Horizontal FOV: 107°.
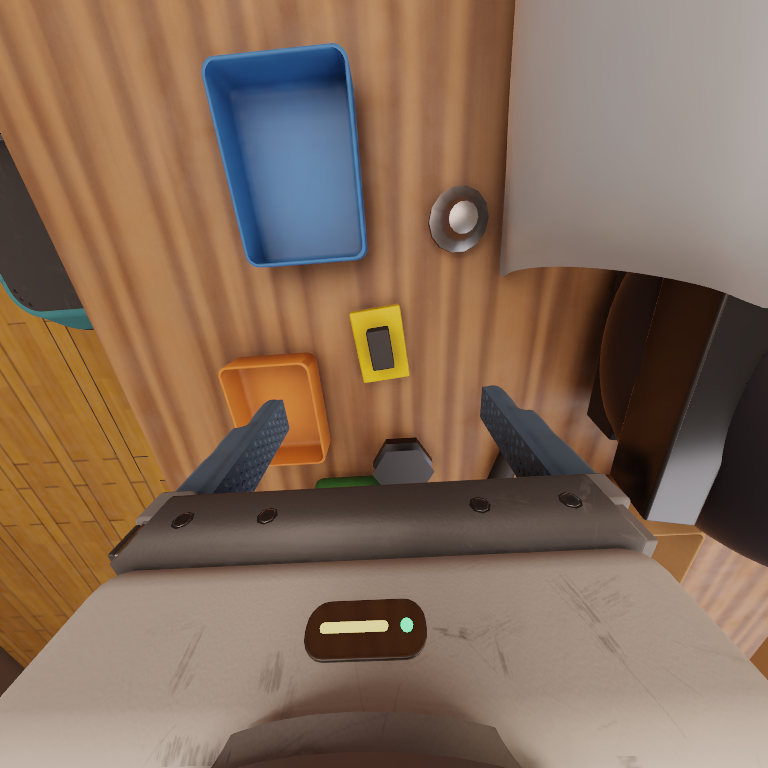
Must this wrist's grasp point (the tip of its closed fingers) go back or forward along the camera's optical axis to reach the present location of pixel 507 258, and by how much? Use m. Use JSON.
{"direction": "forward", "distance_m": 0.083}

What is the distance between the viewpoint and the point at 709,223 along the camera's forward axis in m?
0.090

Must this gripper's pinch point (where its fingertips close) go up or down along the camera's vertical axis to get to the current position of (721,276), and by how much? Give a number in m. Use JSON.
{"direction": "up", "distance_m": 0.048}

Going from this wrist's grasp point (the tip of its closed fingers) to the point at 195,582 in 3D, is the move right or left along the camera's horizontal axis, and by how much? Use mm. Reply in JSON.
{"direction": "left", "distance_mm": 35}

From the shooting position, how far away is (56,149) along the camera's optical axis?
239mm

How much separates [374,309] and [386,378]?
0.238 ft

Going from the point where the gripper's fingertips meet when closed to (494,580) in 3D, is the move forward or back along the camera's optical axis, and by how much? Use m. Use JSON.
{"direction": "back", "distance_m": 0.113}

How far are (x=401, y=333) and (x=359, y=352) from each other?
47 millimetres

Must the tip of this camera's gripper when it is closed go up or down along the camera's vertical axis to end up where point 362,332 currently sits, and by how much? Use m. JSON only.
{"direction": "up", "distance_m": 0.065}

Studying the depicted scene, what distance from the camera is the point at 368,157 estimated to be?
24.0 cm

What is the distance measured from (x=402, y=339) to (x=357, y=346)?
46mm

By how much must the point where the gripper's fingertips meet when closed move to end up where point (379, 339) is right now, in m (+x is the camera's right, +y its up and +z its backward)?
(-0.003, 0.056, -0.107)

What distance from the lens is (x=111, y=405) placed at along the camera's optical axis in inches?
39.59

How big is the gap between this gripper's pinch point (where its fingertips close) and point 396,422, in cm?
18.1

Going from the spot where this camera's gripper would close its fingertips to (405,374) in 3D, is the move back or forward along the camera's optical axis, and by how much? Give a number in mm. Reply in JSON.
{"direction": "forward", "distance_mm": 138}

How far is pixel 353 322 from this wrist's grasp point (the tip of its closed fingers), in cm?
14.2

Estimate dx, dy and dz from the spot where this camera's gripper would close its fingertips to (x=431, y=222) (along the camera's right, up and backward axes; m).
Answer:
(0.043, 0.156, -0.087)

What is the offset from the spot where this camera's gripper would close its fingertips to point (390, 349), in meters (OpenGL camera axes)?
(0.007, 0.047, -0.111)

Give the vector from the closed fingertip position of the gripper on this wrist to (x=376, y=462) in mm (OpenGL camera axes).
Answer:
(-8, -83, -187)

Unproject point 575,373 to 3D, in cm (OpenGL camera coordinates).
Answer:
(21.2, 1.2, -31.5)
